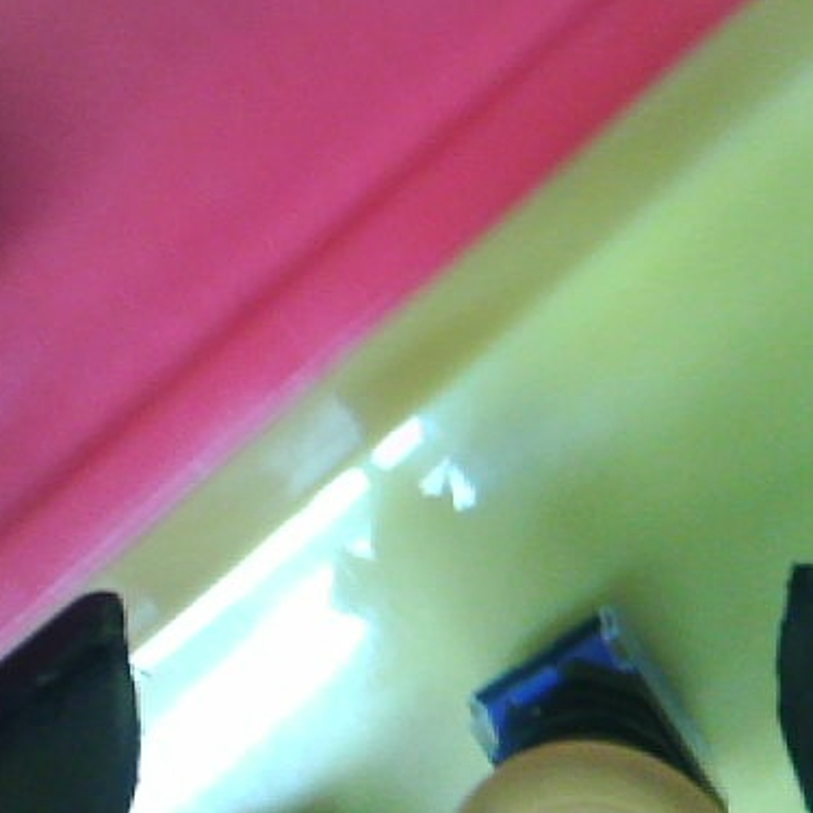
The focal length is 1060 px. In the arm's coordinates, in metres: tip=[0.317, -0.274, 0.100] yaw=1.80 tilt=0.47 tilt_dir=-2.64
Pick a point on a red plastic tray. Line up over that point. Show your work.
Red plastic tray: at (181, 124)
Going straight down, the gripper lands at: (530, 582)
Offset right in the picture ≈ -0.065 m
Offset up in the picture ≈ 0.089 m
Picture right, in the arm's axes = (cos(yaw), sin(yaw)) = (cos(1.80), sin(1.80)) = (-0.227, 0.974)
Picture up, in the arm's axes = (-sin(yaw), cos(yaw)) = (-0.974, -0.227)
Move = offset right · picture right + offset up · picture up = -0.065 · (-0.227, 0.974) + 0.089 · (-0.974, -0.227) = (-0.072, -0.084) m
Target = tip + move = (0.317, -0.274) + (-0.072, -0.084) = (0.245, -0.358) m
Length of the move = √((-0.072)² + (-0.084)²) = 0.111 m
Lined up before moving (within 0.02 m)? 0.111 ≥ 0.02, so no
